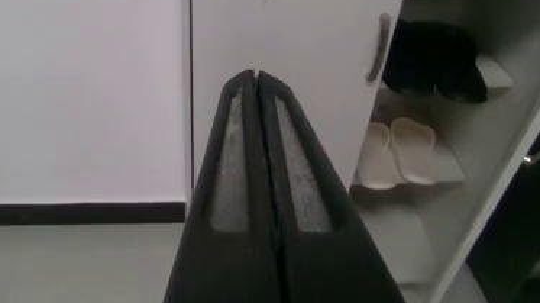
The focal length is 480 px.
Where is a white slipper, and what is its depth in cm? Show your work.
Location: (413, 135)
Edges: (393, 150), (432, 150)
Apparent size = 432 − 393 = 39 px
True size ≈ 6.7 cm
Depth = focal length × true size / apparent size = 480 × 6.7 / 39 = 82.5 cm
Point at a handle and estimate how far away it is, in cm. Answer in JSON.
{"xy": [384, 16], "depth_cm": 49.9}
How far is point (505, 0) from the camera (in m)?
0.661
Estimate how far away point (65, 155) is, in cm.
92.7
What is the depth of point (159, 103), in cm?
86.4
